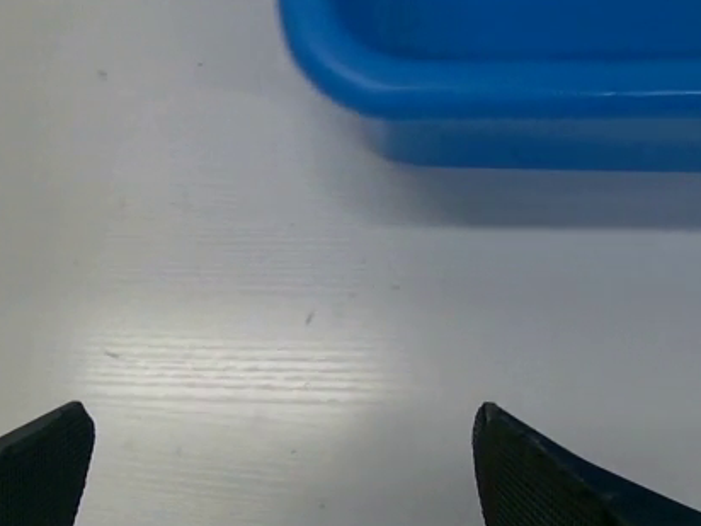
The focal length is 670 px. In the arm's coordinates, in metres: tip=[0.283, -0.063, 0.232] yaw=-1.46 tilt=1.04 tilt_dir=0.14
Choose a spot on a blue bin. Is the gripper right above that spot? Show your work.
Blue bin: at (564, 46)
Going straight down, the gripper lands at: (316, 431)
Error right in the picture ≈ 0.140 m
Error up in the picture ≈ 0.216 m
Picture right, in the arm's axes = (cos(yaw), sin(yaw)) = (cos(-1.46), sin(-1.46)) = (0.111, -0.994)
Picture up, in the arm's axes = (-sin(yaw), cos(yaw)) = (0.994, 0.111)
Move = error right * picture right + error up * picture up = 0.140 * (0.111, -0.994) + 0.216 * (0.994, 0.111) = (0.230, -0.115) m
Goal = tip + move = (0.283, -0.063) + (0.230, -0.115) = (0.513, -0.178) m
Distance to move = sqrt(0.230^2 + (-0.115)^2) = 0.257 m
Lined up (within 0.02 m)? 0.257 >= 0.02, so no
